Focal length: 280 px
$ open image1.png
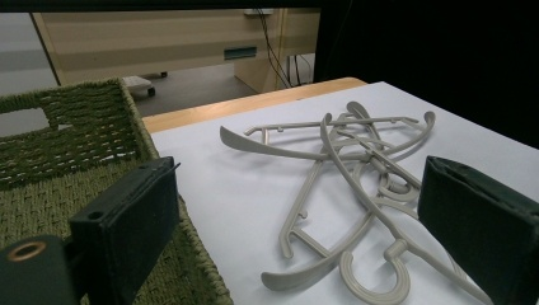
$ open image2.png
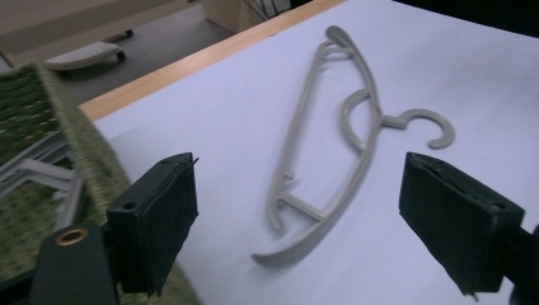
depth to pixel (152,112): 389mm
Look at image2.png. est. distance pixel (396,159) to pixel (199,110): 259mm
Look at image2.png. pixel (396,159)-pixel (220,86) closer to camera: pixel (396,159)
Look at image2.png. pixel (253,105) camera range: 385mm
